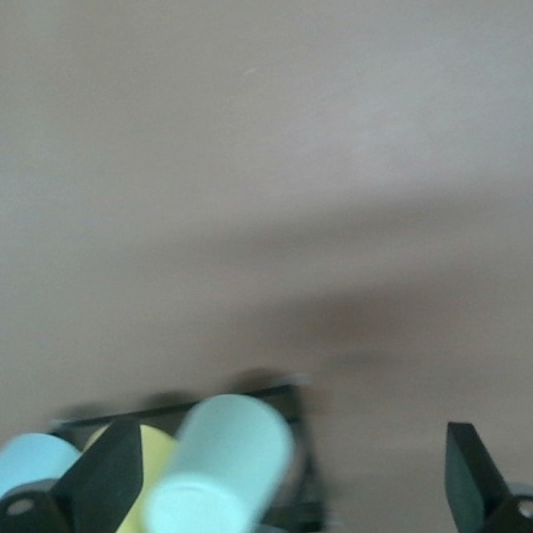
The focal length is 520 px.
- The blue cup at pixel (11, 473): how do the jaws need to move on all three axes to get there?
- Move 20.3 centimetres to the left, 11.2 centimetres down and 16.7 centimetres forward.
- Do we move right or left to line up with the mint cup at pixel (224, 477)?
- Left, that's it.
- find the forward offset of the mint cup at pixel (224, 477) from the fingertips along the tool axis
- About 11.4 centimetres, forward only.
